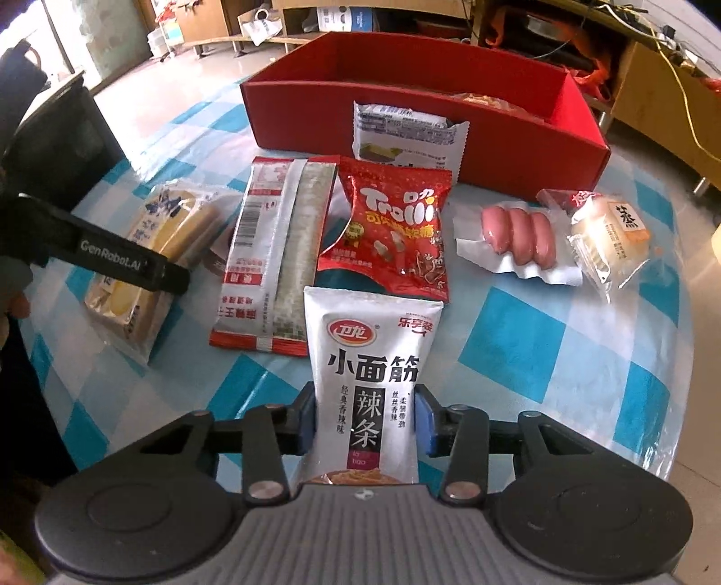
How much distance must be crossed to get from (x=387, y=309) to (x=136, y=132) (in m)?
1.325

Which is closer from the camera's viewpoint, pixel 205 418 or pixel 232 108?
pixel 205 418

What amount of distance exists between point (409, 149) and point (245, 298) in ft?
0.473

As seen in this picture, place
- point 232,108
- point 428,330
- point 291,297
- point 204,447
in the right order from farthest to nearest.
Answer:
point 232,108 → point 291,297 → point 428,330 → point 204,447

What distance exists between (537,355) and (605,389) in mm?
52

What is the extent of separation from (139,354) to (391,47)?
0.383 meters

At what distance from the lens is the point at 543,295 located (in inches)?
7.51

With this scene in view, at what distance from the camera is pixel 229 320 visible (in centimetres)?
18.4

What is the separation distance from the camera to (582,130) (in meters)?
0.202

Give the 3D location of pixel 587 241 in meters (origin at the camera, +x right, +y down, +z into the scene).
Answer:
(0.138, -0.045, 0.172)

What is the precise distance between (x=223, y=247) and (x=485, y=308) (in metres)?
0.169

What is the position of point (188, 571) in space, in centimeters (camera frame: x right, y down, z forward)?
(-2.6, 3.8, 3.3)

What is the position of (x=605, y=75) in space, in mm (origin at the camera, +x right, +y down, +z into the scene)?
(617, -607, 521)

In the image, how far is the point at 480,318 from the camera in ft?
0.612

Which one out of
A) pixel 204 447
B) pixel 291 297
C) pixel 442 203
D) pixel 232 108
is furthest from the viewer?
pixel 232 108

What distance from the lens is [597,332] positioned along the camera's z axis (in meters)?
0.177

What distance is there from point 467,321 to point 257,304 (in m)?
0.119

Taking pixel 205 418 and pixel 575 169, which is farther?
pixel 575 169

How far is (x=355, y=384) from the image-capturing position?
133 mm

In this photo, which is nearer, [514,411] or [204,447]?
[204,447]

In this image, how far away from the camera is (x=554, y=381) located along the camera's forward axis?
16.6 centimetres

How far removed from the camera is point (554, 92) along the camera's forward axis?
266 mm

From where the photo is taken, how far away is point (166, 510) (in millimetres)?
44
